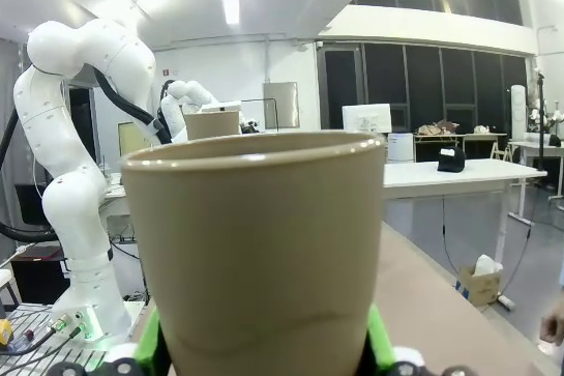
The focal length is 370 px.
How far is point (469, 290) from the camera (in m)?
1.824
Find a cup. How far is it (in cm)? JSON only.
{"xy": [256, 225], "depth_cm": 7.8}
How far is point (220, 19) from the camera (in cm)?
449.7
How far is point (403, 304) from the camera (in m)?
0.595
